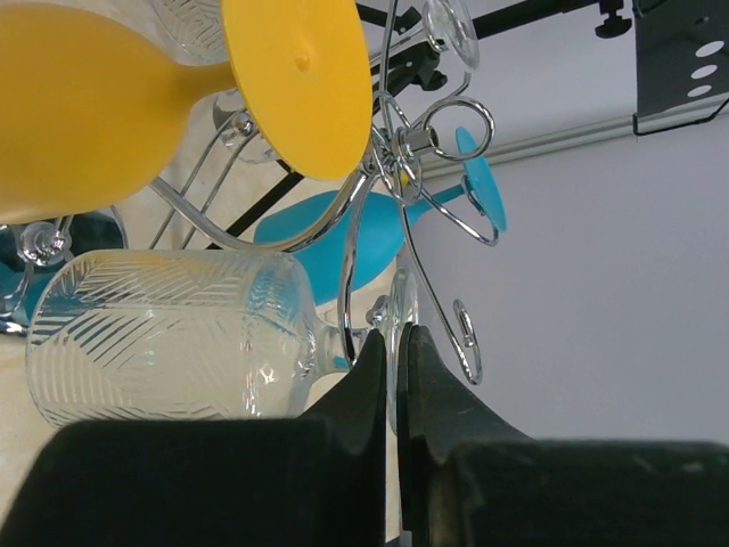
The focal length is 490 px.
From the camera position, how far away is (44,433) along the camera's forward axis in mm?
391

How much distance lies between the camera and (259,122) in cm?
12.7

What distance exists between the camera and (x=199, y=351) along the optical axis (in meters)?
0.156

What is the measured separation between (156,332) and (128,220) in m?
0.363

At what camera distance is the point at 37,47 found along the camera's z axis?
168 mm

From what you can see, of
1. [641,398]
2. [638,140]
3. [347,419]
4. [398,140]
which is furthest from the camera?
[638,140]

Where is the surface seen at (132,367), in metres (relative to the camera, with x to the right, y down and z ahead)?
(-0.071, 0.029, 0.156)

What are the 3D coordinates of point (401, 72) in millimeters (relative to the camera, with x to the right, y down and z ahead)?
(36, -190, 462)

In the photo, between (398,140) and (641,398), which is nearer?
(398,140)

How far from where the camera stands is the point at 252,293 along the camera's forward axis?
0.527 feet

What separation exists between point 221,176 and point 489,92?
0.461 m

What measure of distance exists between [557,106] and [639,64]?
0.430 metres

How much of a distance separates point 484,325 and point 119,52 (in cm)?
82.0

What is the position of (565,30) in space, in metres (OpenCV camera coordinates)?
(0.277, -0.335, 0.654)

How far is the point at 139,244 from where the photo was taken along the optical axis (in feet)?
1.585

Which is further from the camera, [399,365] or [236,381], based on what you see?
[236,381]

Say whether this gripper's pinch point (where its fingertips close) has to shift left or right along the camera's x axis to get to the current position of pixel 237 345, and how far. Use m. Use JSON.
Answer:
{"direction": "left", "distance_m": 0.051}

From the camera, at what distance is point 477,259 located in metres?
0.949

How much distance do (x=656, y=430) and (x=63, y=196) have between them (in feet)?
0.685

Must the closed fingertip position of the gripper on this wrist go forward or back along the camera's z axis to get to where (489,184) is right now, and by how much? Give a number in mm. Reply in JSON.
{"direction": "forward", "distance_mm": 183}

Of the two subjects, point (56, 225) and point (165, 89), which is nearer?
point (165, 89)

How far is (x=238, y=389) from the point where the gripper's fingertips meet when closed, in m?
0.053

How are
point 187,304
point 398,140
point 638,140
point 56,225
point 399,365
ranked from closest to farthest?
point 399,365
point 187,304
point 398,140
point 56,225
point 638,140

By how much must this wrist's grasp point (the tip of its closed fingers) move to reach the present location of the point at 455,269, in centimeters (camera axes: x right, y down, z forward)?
(17.0, -2.7, 82.0)

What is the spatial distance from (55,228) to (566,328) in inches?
29.42

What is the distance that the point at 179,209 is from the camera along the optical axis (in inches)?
12.35

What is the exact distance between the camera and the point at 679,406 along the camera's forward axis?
0.718 m
